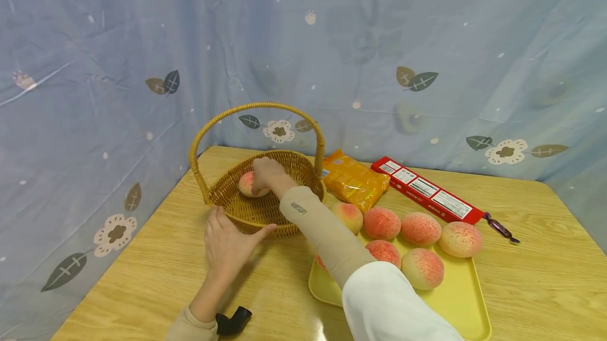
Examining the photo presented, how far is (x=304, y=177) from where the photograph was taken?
0.619 metres

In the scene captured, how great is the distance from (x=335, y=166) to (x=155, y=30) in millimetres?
509

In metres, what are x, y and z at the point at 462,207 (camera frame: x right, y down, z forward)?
(0.366, 0.094, 0.526)

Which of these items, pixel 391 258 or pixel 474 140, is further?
pixel 474 140

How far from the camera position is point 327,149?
2.252ft

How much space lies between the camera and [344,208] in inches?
18.75

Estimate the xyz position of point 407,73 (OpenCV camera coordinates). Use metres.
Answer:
(0.230, -0.239, 0.509)

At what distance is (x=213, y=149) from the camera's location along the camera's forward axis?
0.738m

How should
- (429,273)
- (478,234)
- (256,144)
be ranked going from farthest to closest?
(256,144), (478,234), (429,273)

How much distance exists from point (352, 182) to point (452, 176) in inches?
12.60

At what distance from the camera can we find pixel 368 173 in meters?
0.591

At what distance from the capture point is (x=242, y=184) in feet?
1.749

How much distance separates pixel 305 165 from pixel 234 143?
28.1cm

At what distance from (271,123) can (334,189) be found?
276mm

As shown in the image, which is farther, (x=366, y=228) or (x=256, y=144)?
(x=256, y=144)

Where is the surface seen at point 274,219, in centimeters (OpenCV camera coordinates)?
(-6.8, 12.7, 53.6)

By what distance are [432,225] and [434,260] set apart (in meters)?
0.077

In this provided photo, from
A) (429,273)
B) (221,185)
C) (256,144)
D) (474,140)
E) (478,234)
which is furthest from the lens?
(256,144)

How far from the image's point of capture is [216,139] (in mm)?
739

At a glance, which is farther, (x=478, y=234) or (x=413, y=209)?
(x=413, y=209)

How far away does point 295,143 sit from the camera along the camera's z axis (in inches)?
27.80

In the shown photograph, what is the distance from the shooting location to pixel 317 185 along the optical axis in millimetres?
538

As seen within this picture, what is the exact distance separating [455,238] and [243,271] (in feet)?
1.350
